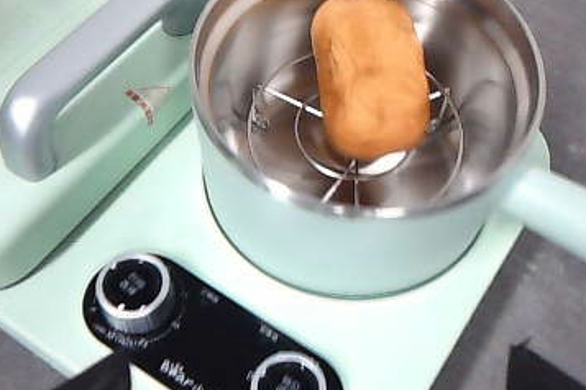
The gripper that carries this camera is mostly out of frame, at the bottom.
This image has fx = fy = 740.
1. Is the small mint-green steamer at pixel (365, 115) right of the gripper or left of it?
right
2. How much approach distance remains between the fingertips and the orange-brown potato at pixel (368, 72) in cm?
22.1 cm
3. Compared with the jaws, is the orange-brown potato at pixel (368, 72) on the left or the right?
right
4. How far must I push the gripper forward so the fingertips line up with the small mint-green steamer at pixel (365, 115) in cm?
20.9 cm
